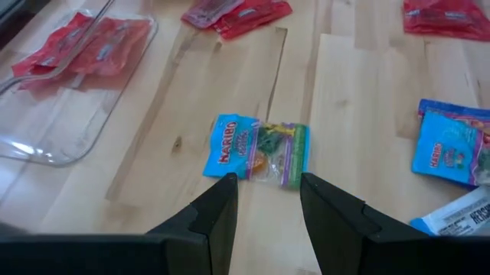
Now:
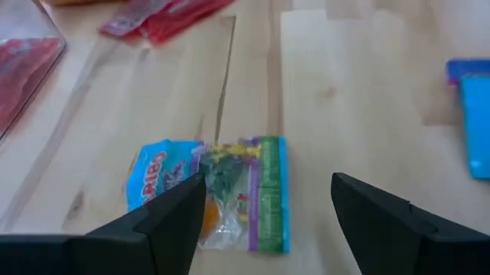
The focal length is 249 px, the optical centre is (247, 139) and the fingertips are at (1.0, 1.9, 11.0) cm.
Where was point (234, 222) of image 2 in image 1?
[276, 169]
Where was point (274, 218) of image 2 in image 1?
[298, 171]
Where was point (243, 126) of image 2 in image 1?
[285, 114]
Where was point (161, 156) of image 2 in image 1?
[234, 124]
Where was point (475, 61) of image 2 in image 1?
[437, 102]
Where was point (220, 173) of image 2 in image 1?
[268, 141]
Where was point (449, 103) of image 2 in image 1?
[416, 126]
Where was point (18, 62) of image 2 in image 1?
[123, 35]
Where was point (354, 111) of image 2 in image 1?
[356, 119]
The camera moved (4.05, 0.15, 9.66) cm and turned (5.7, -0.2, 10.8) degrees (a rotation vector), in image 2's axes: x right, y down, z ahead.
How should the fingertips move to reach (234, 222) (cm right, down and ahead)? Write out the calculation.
Same point in image 1: (276, 169)
Lens distortion: small
Without the rotation = (276, 169) rotated by (-5.7, 0.2, -10.8) degrees = (285, 188)
Disparity in x = 285 - 234 = 51 px
Pixels from centre = 285 - 247 = 38 px
Depth = (focal length * move right - pixels from centre * move ahead) / disparity = (249 * 4.05 - 38 * 9.66) / 51 = (1008.45 - 367.08) / 51 = 641.37 / 51 = 12.6 cm
Right of the camera = (x - centre x) * depth / focal length = (234 - 247) * 12.6 / 249 = -0.7 cm
Down from the camera = (y - centre y) * depth / focal length = (222 - 139) * 12.6 / 249 = 4.2 cm
From the fingertips = (right, down, depth) - fingertips = (-0.7, 4.2, 12.6) - (1.0, 1.9, 11.0) = (-1.7, 2.3, 1.6) cm
Between the fingers? no
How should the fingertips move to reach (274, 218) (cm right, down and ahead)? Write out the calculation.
Same point in image 1: (298, 171)
Lens distortion: small
Without the rotation = (298, 171) rotated by (-5.7, 0.2, -10.8) degrees = (307, 186)
Disparity in x = 307 - 274 = 33 px
Pixels from centre = 307 - 247 = 60 px
Depth = (focal length * move right - pixels from centre * move ahead) / disparity = (249 * 4.05 - 60 * 9.66) / 33 = (1008.45 - 579.6) / 33 = 428.85 / 33 = 13.0 cm
Right of the camera = (x - centre x) * depth / focal length = (274 - 247) * 13.0 / 249 = 1.4 cm
Down from the camera = (y - centre y) * depth / focal length = (218 - 139) * 13.0 / 249 = 4.1 cm
From the fingertips = (right, down, depth) - fingertips = (1.4, 4.1, 13.0) - (1.0, 1.9, 11.0) = (0.4, 2.2, 2.0) cm
Between the fingers? no
